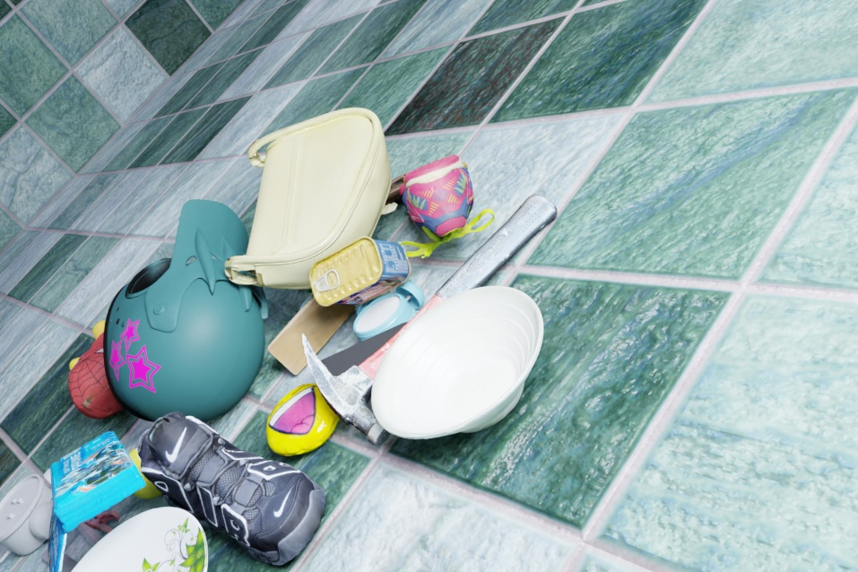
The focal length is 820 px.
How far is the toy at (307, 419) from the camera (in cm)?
89.5
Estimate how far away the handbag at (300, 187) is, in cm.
100.6
